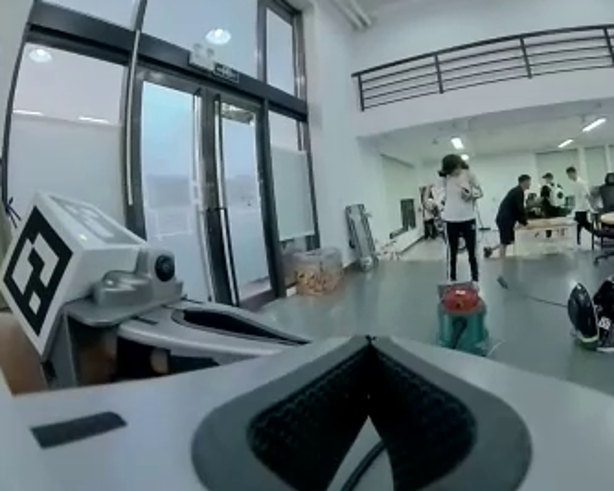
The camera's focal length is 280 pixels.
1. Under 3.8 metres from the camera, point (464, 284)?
yes
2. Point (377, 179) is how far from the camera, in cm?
Somewhere near 569.0 centimetres.
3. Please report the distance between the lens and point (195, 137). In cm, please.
That's 267.9 centimetres.
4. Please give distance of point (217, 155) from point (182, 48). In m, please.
1.155 metres
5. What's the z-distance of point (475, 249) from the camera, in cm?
Point (475, 249) sits about 257.2 centimetres away.
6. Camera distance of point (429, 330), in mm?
Point (429, 330) sits about 2133 millimetres away.
